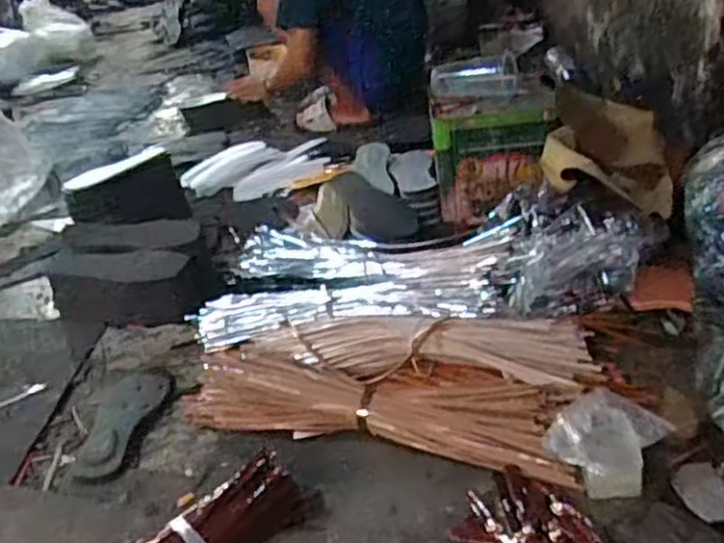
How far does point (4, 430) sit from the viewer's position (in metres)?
1.085

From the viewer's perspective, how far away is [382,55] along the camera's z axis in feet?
6.270

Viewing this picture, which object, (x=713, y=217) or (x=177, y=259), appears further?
(x=177, y=259)

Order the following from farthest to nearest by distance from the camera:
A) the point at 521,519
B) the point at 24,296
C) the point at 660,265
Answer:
the point at 24,296 > the point at 660,265 > the point at 521,519

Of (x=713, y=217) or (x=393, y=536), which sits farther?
(x=713, y=217)

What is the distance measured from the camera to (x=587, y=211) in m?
1.108

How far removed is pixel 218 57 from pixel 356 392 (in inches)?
73.56

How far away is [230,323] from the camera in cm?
122.2

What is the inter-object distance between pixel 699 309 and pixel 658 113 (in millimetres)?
494

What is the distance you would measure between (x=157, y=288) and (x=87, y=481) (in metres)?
0.484

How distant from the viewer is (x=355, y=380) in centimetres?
103.5

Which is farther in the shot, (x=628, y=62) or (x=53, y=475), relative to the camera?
(x=628, y=62)

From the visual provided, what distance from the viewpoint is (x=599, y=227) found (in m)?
1.049

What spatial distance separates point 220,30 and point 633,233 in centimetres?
207.1

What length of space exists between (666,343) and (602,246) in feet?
0.539

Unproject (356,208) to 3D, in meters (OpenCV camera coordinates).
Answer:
(-0.011, -0.130, 1.498)

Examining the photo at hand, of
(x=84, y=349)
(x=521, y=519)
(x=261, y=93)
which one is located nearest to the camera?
(x=521, y=519)

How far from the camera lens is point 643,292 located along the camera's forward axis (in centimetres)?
112.1

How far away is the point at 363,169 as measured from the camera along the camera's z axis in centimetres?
152.2

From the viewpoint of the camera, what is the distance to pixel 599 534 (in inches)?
30.85

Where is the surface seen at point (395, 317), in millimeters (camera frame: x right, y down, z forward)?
(50, 69, 1098)

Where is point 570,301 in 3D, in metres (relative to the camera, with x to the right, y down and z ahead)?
(0.321, 0.047, 1.121)

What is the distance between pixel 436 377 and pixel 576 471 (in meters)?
0.241
